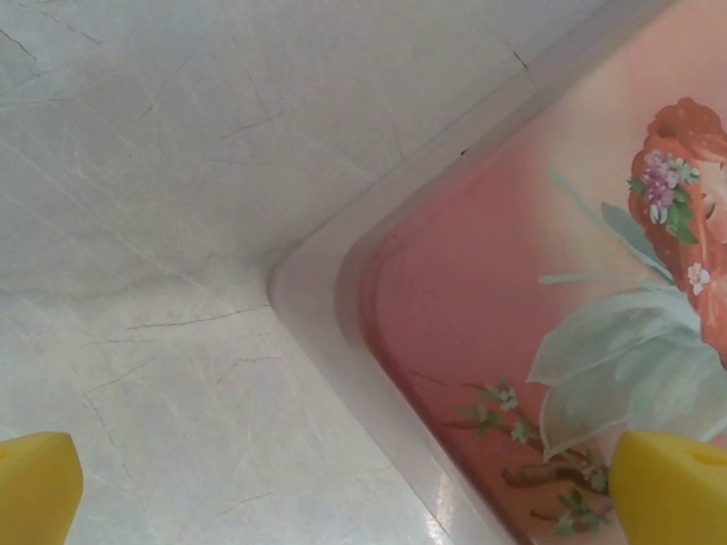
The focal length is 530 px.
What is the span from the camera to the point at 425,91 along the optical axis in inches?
7.13

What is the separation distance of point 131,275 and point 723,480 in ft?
0.452

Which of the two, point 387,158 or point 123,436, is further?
point 387,158

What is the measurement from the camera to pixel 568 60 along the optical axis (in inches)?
8.07

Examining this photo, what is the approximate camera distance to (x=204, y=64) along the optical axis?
153mm

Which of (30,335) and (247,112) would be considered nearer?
(30,335)

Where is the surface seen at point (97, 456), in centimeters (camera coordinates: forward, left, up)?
(14.3, 7.3, -5.1)

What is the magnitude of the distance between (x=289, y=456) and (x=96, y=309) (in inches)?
2.82

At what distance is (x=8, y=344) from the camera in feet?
0.442

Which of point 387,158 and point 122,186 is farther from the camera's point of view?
point 387,158

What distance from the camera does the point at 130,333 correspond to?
0.146m

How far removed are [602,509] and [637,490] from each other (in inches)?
0.47

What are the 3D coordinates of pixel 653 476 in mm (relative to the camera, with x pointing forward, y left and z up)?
(85, -45, -32)

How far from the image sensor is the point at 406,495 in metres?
0.178

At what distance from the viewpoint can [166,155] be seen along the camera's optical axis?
0.491ft

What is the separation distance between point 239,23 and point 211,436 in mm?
124

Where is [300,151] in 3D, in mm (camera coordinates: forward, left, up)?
(164, 20, 38)

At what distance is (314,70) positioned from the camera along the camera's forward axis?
0.546 feet

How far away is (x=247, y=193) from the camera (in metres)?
0.158

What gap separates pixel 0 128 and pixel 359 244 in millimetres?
106
